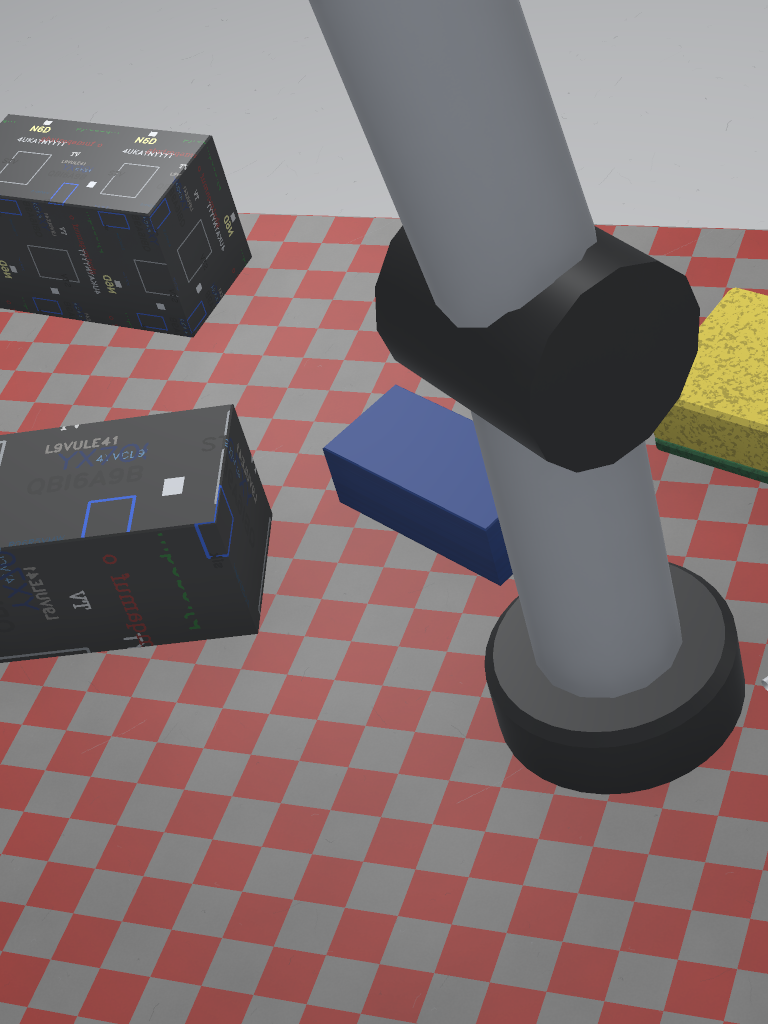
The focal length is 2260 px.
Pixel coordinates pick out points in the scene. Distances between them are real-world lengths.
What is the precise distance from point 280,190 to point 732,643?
1511 millimetres

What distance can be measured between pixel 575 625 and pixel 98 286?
38.3 centimetres

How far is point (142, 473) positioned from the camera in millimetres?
914

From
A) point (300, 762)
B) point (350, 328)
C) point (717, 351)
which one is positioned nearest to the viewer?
point (300, 762)

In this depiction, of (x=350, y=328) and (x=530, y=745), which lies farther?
(x=350, y=328)

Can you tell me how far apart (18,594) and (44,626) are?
2.1 cm

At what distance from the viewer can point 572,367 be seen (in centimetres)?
69.2

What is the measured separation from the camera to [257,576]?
0.939m

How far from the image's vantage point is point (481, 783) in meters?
0.849

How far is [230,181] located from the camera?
7.558ft

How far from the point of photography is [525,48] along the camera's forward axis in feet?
2.104

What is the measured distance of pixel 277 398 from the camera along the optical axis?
3.393ft

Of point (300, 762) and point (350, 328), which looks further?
point (350, 328)

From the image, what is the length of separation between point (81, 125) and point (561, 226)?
0.472 meters

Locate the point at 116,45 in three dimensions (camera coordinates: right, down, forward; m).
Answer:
(-0.301, -0.525, 2.543)

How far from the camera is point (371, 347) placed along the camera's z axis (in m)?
1.045

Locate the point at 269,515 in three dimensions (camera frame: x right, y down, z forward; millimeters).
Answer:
(-49, 2, 972)
